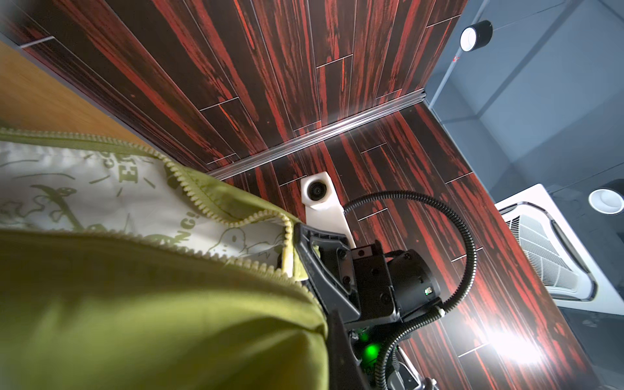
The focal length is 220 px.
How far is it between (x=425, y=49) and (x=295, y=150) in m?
0.54

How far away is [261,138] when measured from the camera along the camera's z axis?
0.79 metres

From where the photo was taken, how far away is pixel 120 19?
1.236 ft

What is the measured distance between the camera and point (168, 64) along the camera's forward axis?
0.46m

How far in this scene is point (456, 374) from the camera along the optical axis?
61.9cm

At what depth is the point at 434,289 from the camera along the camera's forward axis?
0.746ft

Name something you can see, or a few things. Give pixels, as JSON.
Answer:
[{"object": "open zipper teeth", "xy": [202, 202]}]

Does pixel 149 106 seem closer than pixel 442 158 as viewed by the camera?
Yes

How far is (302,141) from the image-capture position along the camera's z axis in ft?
2.83

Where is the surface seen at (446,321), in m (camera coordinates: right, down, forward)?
(0.372, 0.342, 0.656)

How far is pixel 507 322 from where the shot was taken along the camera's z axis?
645 mm

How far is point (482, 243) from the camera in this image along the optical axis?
2.340ft

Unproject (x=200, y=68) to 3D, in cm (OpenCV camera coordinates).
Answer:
(-27.5, -27.6, 49.1)

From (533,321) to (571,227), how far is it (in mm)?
1721

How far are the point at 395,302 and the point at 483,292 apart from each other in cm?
69.7

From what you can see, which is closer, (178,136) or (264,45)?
(264,45)

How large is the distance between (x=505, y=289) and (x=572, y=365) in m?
0.23

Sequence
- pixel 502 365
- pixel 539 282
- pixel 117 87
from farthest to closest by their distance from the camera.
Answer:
pixel 539 282 → pixel 502 365 → pixel 117 87
